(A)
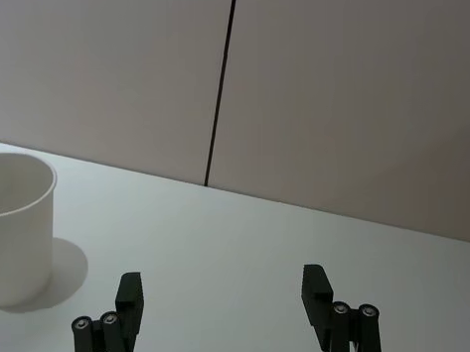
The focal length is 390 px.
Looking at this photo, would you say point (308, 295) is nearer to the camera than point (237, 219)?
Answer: yes
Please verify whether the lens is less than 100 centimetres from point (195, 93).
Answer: yes
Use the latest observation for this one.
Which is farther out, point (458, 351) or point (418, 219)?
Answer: point (418, 219)
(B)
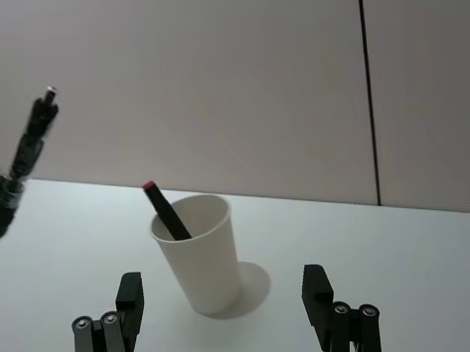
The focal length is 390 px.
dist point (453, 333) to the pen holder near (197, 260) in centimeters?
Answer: 24.2 centimetres
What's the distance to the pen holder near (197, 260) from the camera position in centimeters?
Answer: 39.1 centimetres
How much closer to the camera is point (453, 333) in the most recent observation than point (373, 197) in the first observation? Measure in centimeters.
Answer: 14.4 centimetres
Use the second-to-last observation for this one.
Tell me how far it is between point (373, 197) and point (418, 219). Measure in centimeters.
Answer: 6.7 centimetres
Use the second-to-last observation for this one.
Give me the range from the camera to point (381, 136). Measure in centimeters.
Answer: 46.2 centimetres
